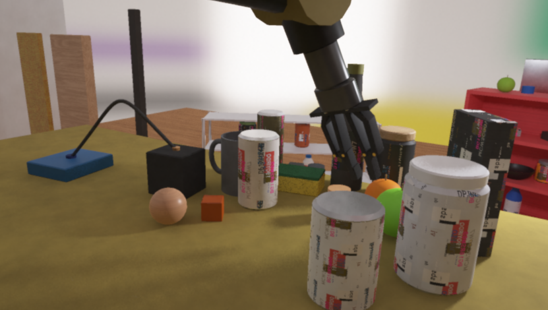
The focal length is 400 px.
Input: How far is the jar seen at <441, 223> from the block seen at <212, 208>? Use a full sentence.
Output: The distance separating the jar seen at <441, 223> and the block seen at <212, 208> is roughly 12.8 in.
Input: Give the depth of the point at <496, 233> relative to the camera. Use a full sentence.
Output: Along the camera's viewing axis, the point at <496, 233> is 23.3 in out.
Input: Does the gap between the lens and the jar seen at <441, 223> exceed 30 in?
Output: No.
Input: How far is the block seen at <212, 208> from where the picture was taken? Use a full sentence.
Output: The block seen at <212, 208> is at a depth of 23.6 in.
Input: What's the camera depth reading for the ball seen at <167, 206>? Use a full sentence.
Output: The image puts the ball seen at <167, 206> at a depth of 22.2 in.
